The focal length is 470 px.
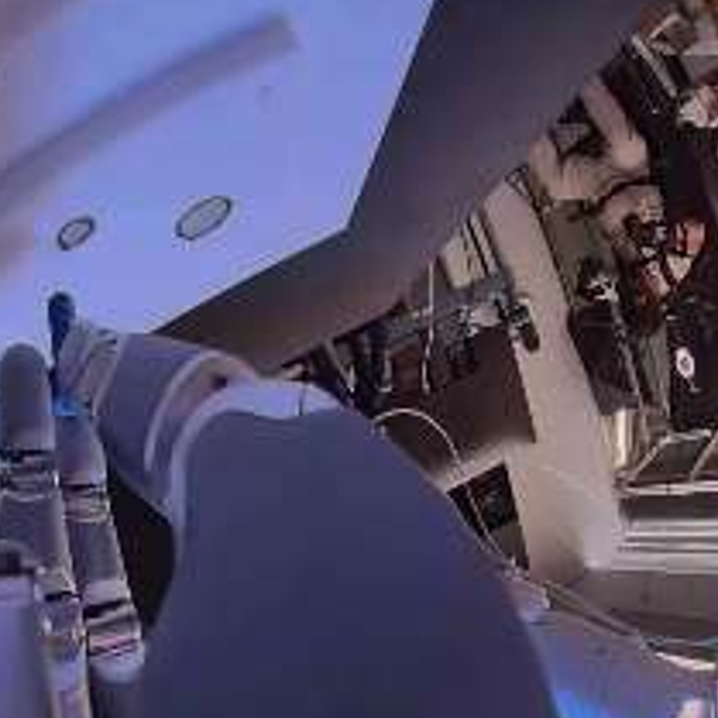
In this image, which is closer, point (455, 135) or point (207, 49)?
point (207, 49)

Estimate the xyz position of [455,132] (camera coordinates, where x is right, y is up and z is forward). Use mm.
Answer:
(55, 96, 250)

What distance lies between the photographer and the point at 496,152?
307 millimetres

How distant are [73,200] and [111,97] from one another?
1.20 inches

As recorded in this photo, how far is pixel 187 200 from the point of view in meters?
0.15

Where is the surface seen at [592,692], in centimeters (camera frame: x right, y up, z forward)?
(25.1, -23.3, 39.9)

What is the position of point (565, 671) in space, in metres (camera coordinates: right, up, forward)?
(0.228, -0.229, 0.424)

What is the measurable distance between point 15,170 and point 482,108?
0.22 metres

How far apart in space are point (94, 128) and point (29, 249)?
4.0cm

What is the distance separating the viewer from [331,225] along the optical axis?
26.9 centimetres

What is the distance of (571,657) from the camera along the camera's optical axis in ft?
1.40

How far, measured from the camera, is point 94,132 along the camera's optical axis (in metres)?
0.10

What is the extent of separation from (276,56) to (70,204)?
0.06m

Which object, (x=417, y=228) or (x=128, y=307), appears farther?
(x=417, y=228)

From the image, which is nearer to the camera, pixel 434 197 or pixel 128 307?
pixel 128 307

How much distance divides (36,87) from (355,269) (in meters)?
0.34

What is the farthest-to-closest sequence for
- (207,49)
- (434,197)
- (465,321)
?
(465,321)
(434,197)
(207,49)

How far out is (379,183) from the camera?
0.26 meters

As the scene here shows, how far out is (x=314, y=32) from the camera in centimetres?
12.3

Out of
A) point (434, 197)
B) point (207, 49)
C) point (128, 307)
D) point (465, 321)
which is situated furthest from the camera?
point (465, 321)

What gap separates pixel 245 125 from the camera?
0.14 m

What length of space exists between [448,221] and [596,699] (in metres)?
0.38

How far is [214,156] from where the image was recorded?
13.9 cm
